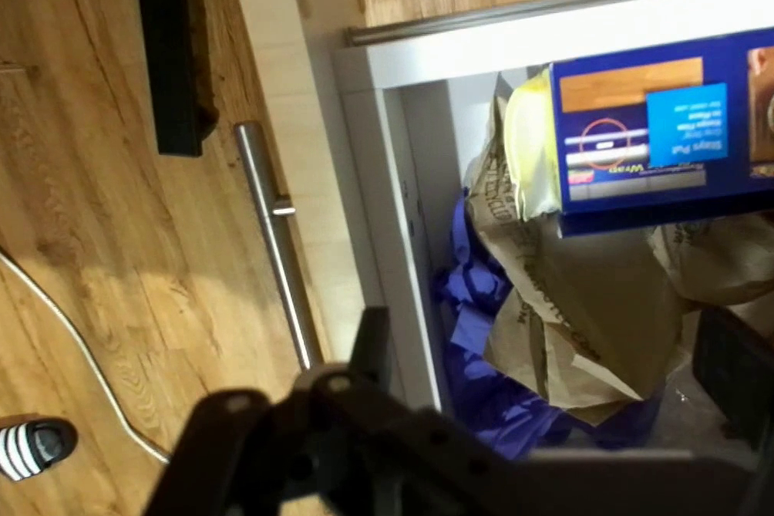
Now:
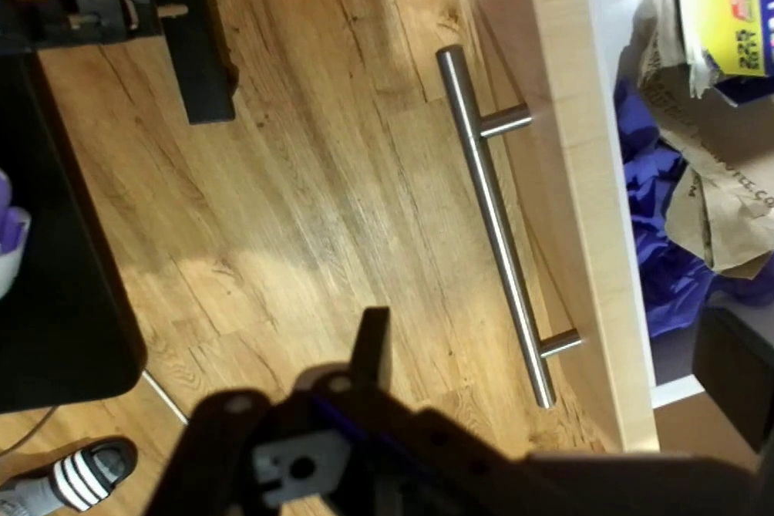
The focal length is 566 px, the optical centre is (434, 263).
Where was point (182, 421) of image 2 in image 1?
[121, 420]
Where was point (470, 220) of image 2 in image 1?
hidden
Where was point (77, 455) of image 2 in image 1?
[22, 427]
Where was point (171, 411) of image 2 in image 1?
[112, 408]
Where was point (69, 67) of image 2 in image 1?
[75, 84]
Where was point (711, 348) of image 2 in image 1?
on the gripper
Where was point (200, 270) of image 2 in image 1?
[159, 285]
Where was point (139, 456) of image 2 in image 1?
[78, 442]
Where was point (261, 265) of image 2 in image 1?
[214, 293]
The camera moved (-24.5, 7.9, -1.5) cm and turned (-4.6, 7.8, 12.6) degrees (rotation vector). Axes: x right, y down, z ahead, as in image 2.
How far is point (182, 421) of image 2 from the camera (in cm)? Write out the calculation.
Same point in image 1: (121, 420)
Lens distortion: small
Without the rotation = (121, 420) rotated by (4.6, -7.8, -12.6) degrees = (63, 460)
Parallax in x = 63 − 182 = -119 px
Pixels from centre = 63 − 434 = -371 px
Depth = (focal length × move right − pixels from centre × move ahead) / parallax = (566 × (-24.5) − (-371) × (-1.5)) / (-119) = (-13867 − 556.5) / (-119) = -14423.5 / (-119) = 121.2 cm
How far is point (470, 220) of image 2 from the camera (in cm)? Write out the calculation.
Same point in image 1: hidden, so can't triangulate
Estimated depth ≈ 110.5 cm
